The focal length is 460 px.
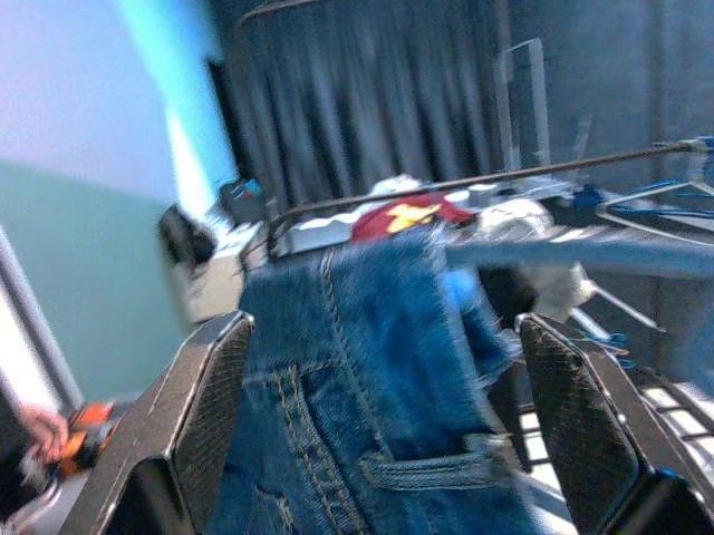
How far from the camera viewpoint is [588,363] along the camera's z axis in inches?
3.27

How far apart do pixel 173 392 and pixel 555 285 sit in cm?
90.3

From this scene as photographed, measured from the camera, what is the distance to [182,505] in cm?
7.0

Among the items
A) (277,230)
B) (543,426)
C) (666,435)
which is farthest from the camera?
(277,230)

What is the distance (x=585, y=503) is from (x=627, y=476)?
1.5cm

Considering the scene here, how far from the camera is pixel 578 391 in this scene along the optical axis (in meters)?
0.08

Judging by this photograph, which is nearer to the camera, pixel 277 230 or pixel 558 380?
pixel 558 380

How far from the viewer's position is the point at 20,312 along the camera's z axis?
40.98 inches

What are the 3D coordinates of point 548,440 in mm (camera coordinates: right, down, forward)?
(39, 36, 92)

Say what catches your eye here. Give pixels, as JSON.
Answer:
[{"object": "denim", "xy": [368, 390]}]

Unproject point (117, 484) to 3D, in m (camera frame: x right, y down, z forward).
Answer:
(-0.034, 0.031, 0.063)

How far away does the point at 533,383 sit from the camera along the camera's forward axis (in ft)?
0.33

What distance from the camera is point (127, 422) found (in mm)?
74

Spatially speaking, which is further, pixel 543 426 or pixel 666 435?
pixel 543 426

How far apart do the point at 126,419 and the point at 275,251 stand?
2.949ft

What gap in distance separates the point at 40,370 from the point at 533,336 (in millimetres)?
1257

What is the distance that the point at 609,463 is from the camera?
2.80 inches

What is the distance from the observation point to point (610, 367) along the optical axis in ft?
0.27
